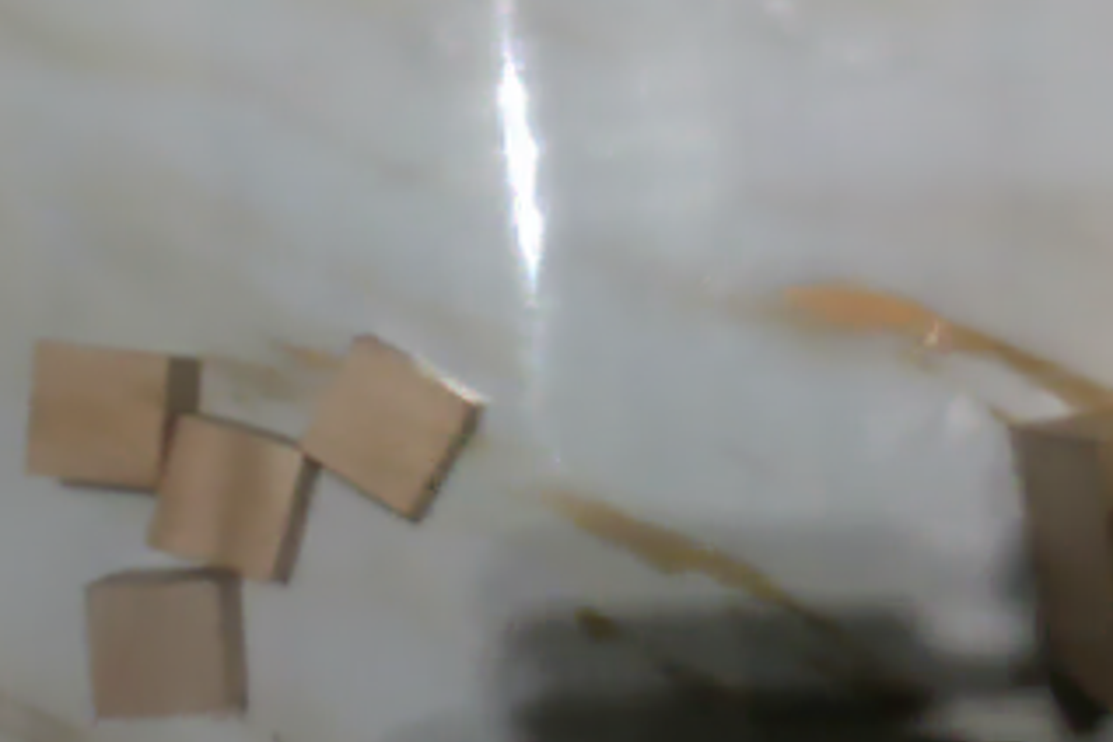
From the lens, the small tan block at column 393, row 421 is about 34.7 cm away.
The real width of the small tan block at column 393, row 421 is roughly 3.2 cm.
